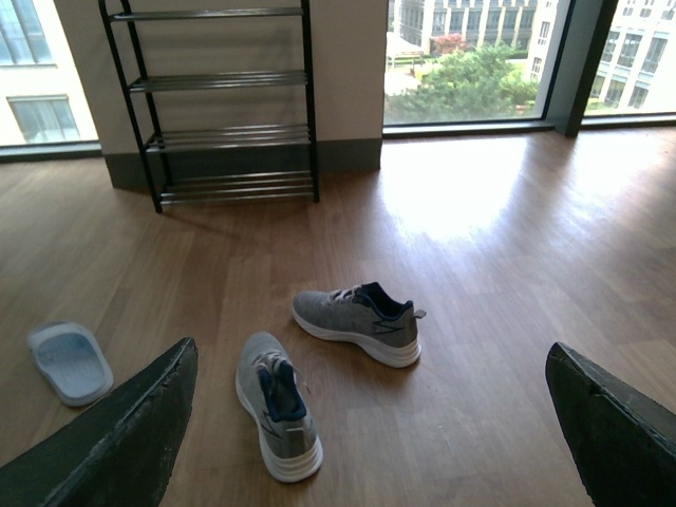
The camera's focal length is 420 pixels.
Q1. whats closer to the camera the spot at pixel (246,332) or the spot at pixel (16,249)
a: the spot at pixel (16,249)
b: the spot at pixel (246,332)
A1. b

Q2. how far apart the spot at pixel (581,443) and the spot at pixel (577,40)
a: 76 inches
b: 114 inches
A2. a

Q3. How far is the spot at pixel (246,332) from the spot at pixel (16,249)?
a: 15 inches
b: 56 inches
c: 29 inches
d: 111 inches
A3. c

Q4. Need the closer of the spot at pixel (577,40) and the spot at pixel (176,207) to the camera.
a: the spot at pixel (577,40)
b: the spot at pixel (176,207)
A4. b

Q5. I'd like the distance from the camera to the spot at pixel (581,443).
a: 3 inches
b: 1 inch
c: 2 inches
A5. a

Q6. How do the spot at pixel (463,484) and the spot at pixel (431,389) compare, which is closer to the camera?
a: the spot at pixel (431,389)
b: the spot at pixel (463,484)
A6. b

